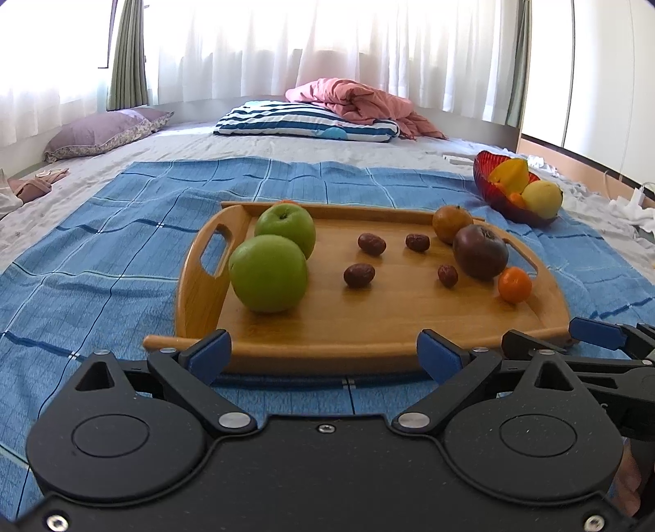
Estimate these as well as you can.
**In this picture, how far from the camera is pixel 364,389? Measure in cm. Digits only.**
18.6

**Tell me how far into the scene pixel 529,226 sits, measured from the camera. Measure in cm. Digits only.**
48.7

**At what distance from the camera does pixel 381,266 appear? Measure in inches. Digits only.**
12.2

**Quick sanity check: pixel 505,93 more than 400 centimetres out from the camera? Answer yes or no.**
No.

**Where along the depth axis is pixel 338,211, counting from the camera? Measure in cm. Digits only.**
39.5

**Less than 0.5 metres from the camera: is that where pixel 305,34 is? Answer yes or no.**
No.

